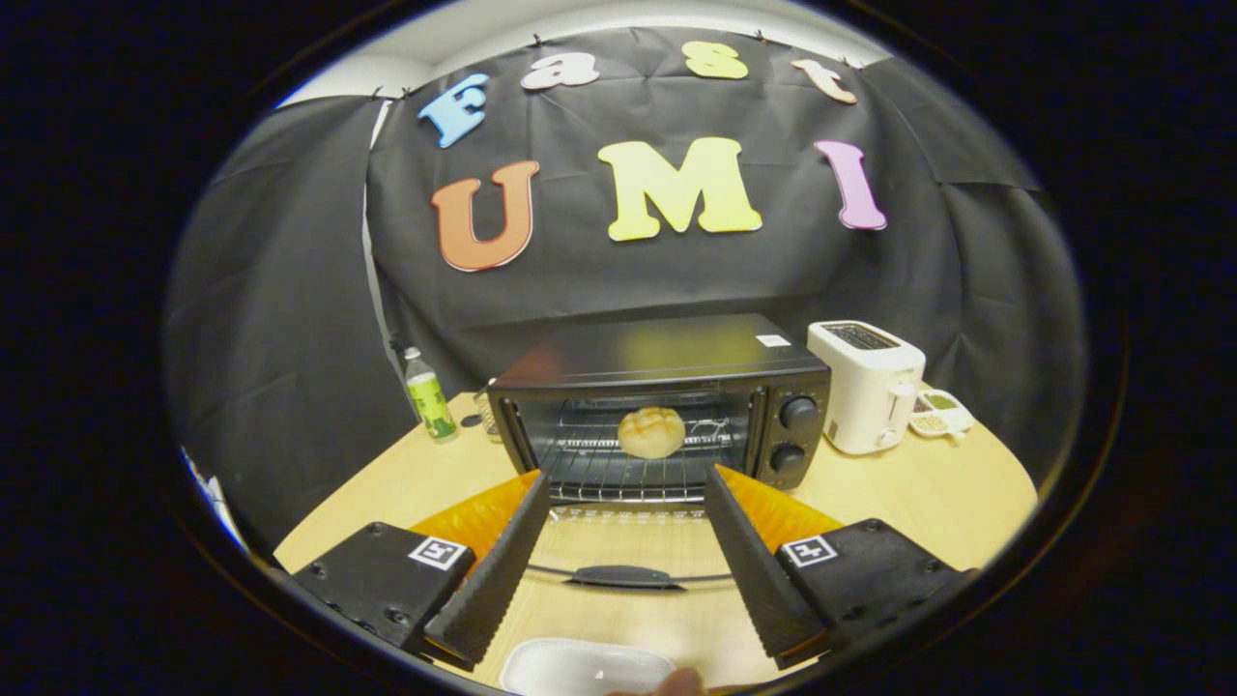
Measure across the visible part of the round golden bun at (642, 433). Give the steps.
Physical size ≈ 7.0 cm
Endpoints: (617, 433), (685, 433)
Size in the image = 685 − 617 = 68 px
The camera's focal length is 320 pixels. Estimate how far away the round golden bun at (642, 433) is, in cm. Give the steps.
Distance = focal length × physical size / size in the image = 320 × 7.0 / 68 = 32.9 cm
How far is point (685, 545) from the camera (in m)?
0.260
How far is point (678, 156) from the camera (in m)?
0.582
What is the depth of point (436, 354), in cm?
75.5
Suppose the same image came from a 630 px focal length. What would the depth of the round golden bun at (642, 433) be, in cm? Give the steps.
Distance = focal length × physical size / size in the image = 630 × 7.0 / 68 = 64.9 cm
